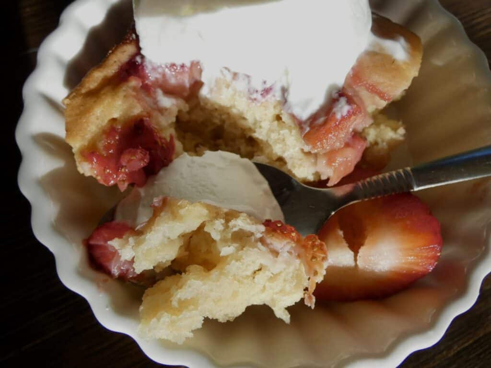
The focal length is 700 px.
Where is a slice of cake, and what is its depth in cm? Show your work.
Pixel: (230, 113)
Edges: (66, 128), (403, 94)
Apparent span = sqrt((403 - 66)**2 + (128 - 94)**2) = 339 px
Physical span ~ 8.6 cm
Distance from the camera = focal length * physical span / apparent span = 700 * 8.6 / 339 = 17.8 cm
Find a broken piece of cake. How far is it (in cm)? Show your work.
Pixel: (213, 266)
Edges: (97, 260), (323, 268)
Apparent span = sqrt((323 - 97)**2 + (268 - 260)**2) = 226 px
Physical span ~ 5.2 cm
Distance from the camera = focal length * physical span / apparent span = 700 * 5.2 / 226 = 16.1 cm
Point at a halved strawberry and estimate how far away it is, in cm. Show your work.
Pixel: (379, 248)
Edges: (315, 289), (433, 217)
Apparent span = sqrt((433 - 315)**2 + (289 - 217)**2) = 138 px
Physical span ~ 3.5 cm
Distance from the camera = focal length * physical span / apparent span = 700 * 3.5 / 138 = 17.8 cm
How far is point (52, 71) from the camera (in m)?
0.177
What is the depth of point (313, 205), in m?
0.178
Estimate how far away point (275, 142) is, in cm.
18.3
